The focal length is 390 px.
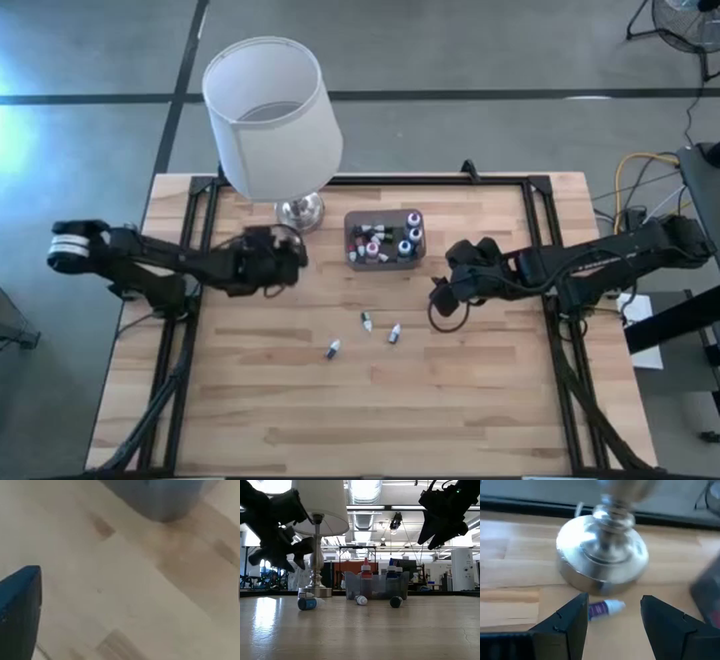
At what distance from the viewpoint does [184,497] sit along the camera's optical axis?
8.76 inches

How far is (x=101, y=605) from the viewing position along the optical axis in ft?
0.82

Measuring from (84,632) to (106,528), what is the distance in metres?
0.07

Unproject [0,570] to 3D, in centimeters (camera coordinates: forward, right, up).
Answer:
(25.7, -7.8, 0.0)

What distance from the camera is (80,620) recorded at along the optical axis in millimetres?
249

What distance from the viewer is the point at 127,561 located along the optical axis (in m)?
0.26

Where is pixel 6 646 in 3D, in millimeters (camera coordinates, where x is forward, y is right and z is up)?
(79, -22, -15)

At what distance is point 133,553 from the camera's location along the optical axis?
0.848 feet

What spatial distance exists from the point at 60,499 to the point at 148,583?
84 mm

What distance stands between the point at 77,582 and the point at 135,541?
0.152ft

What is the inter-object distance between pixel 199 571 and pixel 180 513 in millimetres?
40

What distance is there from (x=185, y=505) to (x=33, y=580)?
0.16 metres

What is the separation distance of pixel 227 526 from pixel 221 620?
6.3cm

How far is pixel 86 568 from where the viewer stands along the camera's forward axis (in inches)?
10.10

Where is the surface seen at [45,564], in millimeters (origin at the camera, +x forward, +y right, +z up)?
(258, -49, 4)

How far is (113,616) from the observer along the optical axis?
0.817ft

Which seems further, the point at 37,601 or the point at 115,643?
the point at 115,643

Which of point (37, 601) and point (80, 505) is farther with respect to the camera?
point (80, 505)

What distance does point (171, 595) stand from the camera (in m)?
0.25

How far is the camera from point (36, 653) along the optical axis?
24.4 cm
